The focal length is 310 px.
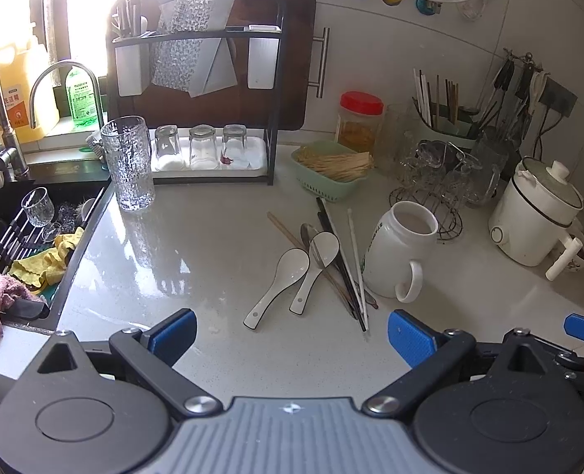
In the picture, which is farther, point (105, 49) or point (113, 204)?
point (113, 204)

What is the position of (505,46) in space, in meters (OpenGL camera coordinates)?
(0.535, 0.482, -0.527)

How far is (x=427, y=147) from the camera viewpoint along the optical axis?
53.4cm

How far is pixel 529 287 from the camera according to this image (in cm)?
48.6

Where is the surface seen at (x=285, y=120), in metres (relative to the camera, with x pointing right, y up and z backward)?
(-0.013, 0.237, -0.598)

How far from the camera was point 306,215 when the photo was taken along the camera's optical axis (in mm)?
551

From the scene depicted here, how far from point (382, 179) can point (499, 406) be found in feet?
2.18

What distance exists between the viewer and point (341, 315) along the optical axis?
1.350ft

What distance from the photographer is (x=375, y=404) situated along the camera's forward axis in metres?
0.06

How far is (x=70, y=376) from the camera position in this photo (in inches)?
2.28

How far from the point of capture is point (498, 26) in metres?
0.49

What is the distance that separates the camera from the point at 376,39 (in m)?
0.55

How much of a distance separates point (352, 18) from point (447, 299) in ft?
1.86

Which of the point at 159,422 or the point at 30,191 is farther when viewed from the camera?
the point at 30,191

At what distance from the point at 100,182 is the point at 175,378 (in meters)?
0.65

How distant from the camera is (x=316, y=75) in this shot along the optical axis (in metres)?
0.57

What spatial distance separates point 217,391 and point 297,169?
40.5 cm

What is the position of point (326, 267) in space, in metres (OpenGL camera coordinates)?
(0.050, -0.044, -0.455)

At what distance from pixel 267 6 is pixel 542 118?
2.736 ft

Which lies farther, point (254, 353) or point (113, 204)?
point (113, 204)

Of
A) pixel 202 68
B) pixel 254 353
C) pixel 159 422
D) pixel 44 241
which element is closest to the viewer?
pixel 159 422

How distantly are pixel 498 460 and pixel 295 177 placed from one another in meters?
0.62

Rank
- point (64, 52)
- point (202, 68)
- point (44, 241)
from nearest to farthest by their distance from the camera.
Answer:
point (202, 68), point (44, 241), point (64, 52)
